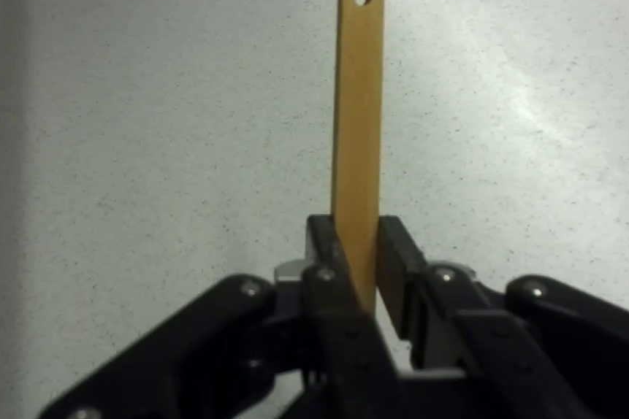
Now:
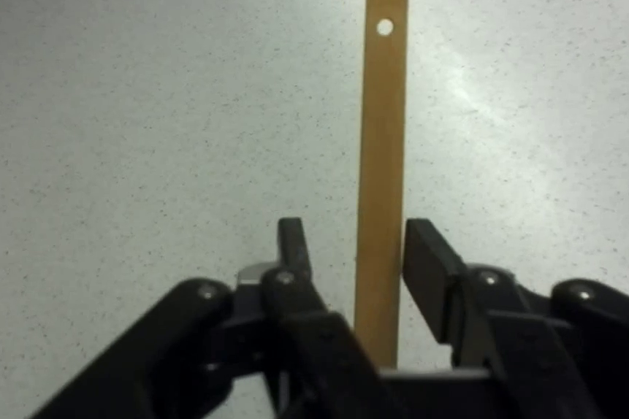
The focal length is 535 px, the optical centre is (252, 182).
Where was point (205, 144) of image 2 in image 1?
[266, 161]
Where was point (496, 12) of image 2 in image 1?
[561, 30]
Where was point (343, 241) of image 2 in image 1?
hidden
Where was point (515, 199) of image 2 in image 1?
[583, 222]
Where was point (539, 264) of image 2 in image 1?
[609, 288]
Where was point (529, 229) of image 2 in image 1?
[598, 253]
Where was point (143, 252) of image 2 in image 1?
[206, 266]
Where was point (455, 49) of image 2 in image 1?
[518, 68]
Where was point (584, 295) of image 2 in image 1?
on the gripper
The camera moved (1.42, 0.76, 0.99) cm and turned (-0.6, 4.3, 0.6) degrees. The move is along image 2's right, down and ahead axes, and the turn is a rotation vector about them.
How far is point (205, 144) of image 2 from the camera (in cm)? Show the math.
In image 1: (266, 161)
Lens distortion: small
With the camera's turn undone = (266, 161) rotated by (0.6, -4.3, -0.6) degrees = (226, 155)
Disparity in x = 226 - 205 = 21 px
Pixels from centre = 226 - 252 = -26 px
Depth = (focal length × move right - pixels from centre × move ahead) / disparity = (535 × 1.42 - (-26) × 0.99) / 21 = (759.7 - (-25.74)) / 21 = 785.44 / 21 = 37.4 cm
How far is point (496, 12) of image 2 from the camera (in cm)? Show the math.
In image 1: (561, 30)
Lens distortion: small
With the camera's turn undone = (561, 30) rotated by (0.6, -4.3, -0.6) degrees = (509, 27)
Disparity in y = 27 - 12 = 15 px
Pixels from centre = 27 - 182 = -155 px
Depth = (focal length × move down - pixels from centre × move ahead) / disparity = (535 × 0.76 - (-155) × 0.99) / 15 = (406.6 - (-153.45)) / 15 = 560.05 / 15 = 37.3 cm
